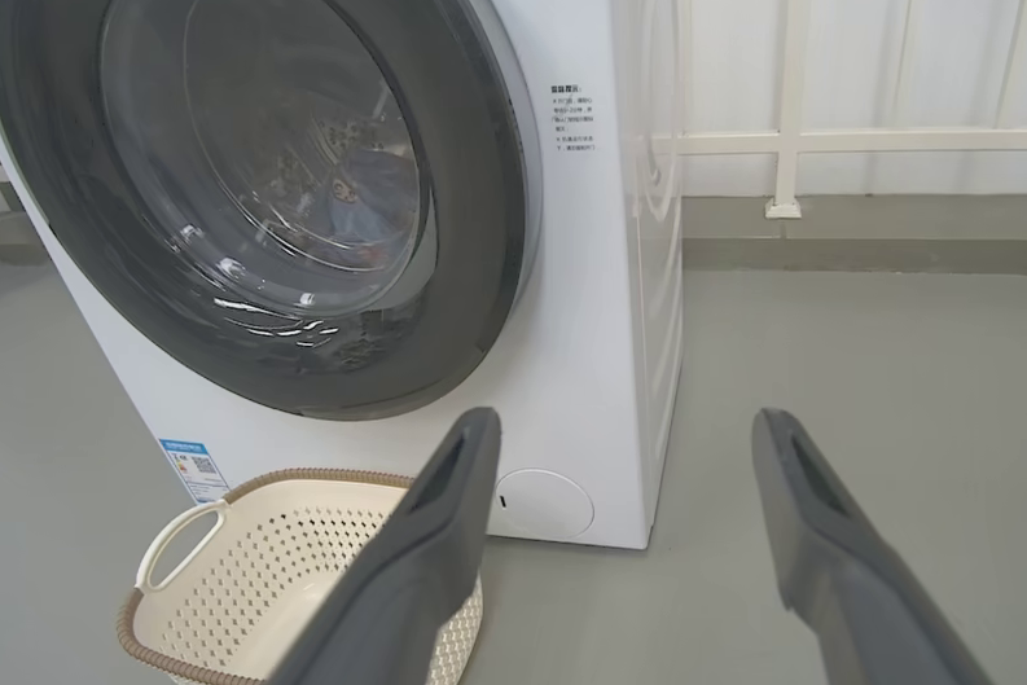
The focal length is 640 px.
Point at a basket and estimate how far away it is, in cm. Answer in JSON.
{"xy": [211, 620], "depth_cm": 58.2}
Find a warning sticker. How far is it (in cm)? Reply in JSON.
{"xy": [188, 456], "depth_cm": 71.4}
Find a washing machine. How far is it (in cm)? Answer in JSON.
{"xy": [315, 64], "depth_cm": 49.1}
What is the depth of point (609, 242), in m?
0.470
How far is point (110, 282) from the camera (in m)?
0.557
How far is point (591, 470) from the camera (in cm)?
59.6
